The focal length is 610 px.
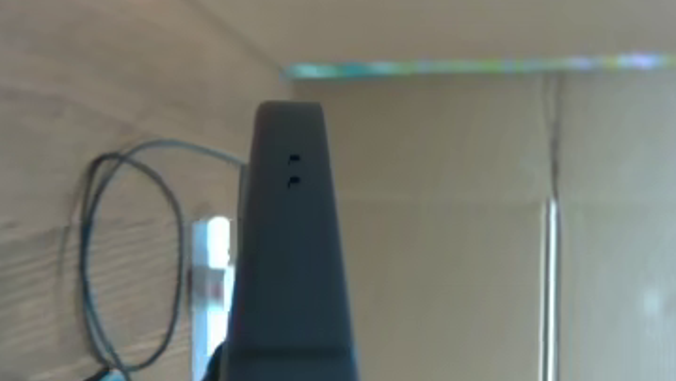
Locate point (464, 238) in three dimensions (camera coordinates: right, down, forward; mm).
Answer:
(207, 80, 1038)

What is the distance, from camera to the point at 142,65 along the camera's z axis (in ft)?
1.971

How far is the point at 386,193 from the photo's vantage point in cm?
106.6

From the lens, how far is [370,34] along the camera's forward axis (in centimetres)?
84.6

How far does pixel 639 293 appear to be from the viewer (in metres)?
0.982

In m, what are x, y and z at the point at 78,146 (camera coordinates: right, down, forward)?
(-0.220, -0.037, 0.501)

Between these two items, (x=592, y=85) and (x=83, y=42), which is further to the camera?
(x=592, y=85)

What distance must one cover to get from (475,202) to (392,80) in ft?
0.825

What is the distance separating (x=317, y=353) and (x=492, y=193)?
0.988m

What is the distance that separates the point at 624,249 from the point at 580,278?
0.078 metres

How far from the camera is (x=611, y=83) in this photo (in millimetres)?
998

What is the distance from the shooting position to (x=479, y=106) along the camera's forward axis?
1.039 meters

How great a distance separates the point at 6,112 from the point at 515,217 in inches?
31.67

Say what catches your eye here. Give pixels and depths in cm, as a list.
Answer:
- phone (289, 312): 8.1 cm
- cardboard wall (631, 236): 98.6 cm

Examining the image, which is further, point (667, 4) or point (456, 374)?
point (456, 374)

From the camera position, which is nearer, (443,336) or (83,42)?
(83,42)

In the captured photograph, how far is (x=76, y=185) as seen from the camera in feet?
1.634

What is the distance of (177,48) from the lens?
0.673 meters
